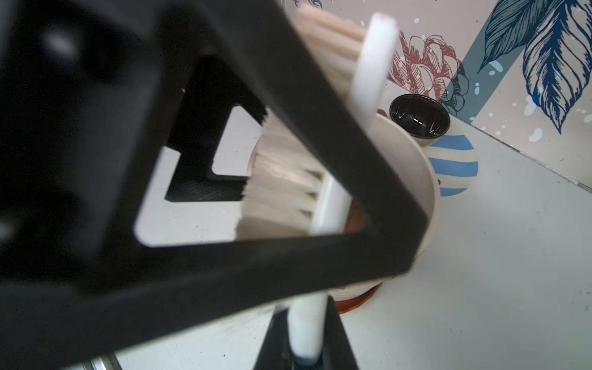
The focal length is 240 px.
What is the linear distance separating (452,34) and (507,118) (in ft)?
0.683

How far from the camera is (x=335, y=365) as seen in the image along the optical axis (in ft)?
0.212

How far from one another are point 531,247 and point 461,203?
4.58 inches

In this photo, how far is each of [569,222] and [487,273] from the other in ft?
0.652

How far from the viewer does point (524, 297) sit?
35.8cm

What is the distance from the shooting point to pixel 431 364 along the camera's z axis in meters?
0.322

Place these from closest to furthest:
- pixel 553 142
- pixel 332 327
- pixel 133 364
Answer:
pixel 332 327 < pixel 133 364 < pixel 553 142

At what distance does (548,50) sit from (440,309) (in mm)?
470

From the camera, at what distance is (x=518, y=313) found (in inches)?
13.69

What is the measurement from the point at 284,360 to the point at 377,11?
0.697 m

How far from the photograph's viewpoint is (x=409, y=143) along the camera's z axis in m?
0.283

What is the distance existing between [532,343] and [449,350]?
0.384 feet

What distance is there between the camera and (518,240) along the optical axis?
39.9cm

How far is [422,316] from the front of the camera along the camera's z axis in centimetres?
34.7

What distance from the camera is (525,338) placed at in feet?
1.094

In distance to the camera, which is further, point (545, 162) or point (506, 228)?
point (545, 162)

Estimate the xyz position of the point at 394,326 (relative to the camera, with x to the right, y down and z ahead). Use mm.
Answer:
(137, 181, 342)

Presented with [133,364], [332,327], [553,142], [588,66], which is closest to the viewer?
[332,327]

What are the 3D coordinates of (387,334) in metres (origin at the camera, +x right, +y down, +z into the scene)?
(0.125, 0.189, 0.338)

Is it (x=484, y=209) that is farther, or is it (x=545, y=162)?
(x=545, y=162)

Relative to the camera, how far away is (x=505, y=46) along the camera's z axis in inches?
17.67

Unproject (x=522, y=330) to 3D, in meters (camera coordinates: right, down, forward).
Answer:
(0.316, 0.188, 0.338)

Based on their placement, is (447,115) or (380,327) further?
(447,115)
